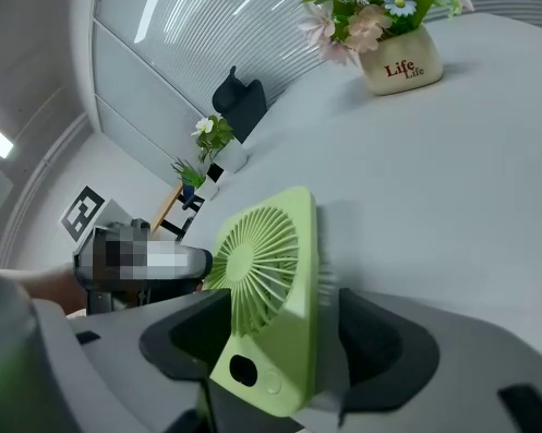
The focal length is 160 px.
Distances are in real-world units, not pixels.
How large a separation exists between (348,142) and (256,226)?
16.2cm

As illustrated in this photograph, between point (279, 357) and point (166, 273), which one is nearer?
point (279, 357)

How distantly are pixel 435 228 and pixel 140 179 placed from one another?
3.355 metres

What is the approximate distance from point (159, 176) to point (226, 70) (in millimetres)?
2430

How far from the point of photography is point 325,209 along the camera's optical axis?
0.156 metres

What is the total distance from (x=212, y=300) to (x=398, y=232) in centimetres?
12.4

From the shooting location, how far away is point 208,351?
67 millimetres

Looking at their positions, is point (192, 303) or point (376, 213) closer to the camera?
point (192, 303)

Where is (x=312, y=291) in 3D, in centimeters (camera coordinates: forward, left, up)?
(8.5, -2.2, -4.2)

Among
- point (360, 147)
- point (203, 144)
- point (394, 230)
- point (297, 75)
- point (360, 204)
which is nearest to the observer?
point (394, 230)

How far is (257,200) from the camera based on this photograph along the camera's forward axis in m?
0.258

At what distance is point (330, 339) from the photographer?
3.56 inches

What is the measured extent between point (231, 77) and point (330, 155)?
0.841 metres

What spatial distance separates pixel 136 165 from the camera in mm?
2338

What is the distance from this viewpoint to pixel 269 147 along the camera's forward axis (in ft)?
1.169

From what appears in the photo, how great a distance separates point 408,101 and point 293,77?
0.784 metres

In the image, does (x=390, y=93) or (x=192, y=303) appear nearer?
(x=192, y=303)

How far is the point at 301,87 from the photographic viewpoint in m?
0.534

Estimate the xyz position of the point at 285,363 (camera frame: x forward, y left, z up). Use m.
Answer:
(0.071, -0.006, -0.079)

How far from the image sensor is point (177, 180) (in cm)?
240.4

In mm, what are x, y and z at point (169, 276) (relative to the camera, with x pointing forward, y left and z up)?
(111, 77, -45)

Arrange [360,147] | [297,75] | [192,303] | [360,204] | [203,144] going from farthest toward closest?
1. [297,75]
2. [203,144]
3. [360,147]
4. [360,204]
5. [192,303]

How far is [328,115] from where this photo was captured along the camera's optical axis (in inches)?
10.21
